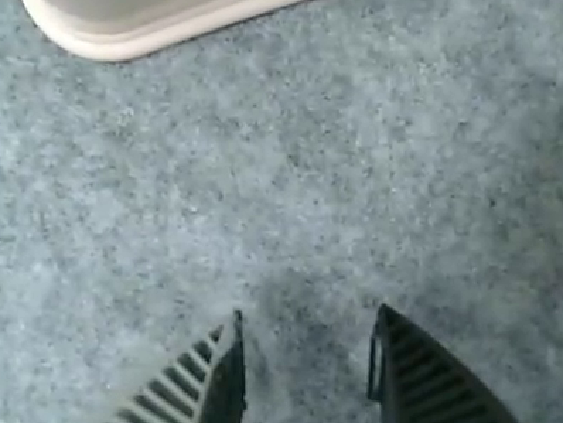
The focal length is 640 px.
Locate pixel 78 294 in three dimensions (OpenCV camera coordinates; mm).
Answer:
(-45, 19, 145)

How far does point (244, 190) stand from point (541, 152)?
0.235 ft

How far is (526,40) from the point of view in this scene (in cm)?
15.2

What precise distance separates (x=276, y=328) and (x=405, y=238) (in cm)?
3.7

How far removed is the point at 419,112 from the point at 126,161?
0.224 feet

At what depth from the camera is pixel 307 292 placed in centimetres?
14.8

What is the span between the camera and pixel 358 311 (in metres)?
0.15

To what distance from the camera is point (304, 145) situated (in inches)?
5.85

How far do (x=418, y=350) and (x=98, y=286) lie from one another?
0.07 metres

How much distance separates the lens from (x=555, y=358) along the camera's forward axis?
15.1 cm

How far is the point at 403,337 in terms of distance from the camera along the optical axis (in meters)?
0.12

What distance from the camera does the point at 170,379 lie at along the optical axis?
107 millimetres

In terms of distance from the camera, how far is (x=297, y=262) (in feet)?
0.48

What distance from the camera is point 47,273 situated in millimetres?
145

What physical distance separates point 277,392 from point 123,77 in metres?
0.08

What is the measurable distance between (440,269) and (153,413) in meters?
0.08

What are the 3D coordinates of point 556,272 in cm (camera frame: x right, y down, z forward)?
(6.7, 1.5, 15.1)

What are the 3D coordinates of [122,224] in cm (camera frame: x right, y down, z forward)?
(-3.6, 0.3, 14.6)
